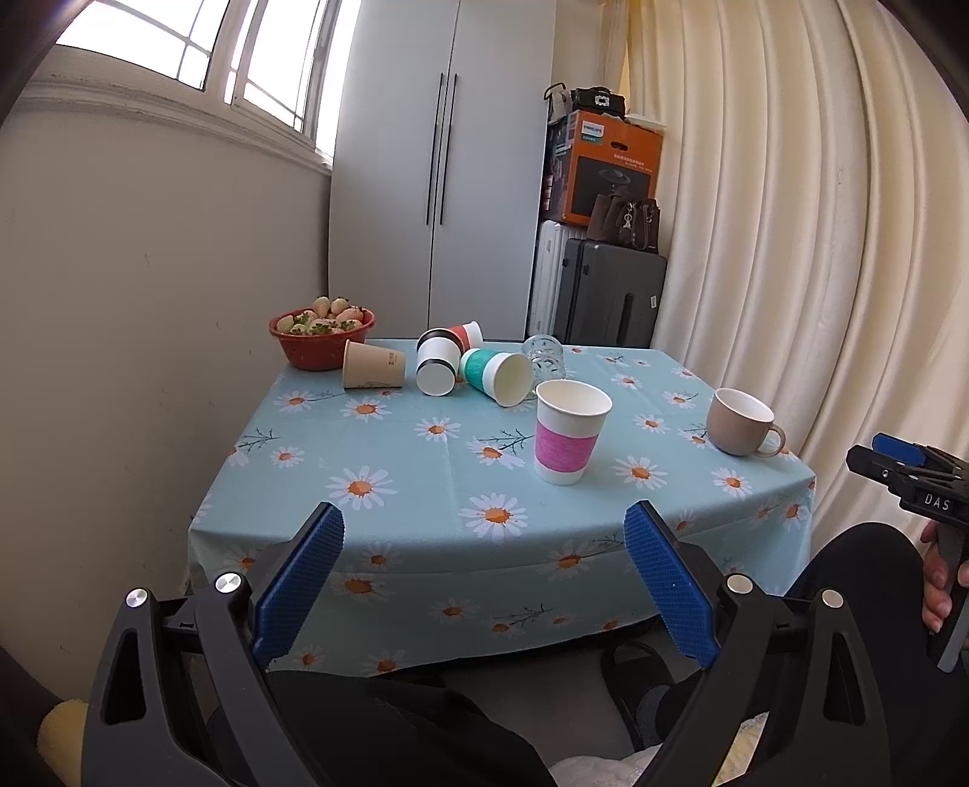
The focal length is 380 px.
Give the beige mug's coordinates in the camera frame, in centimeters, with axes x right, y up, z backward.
(33.3, -2.4, -41.1)
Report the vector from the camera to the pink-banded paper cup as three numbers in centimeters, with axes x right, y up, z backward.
(7.6, -2.7, -33.8)
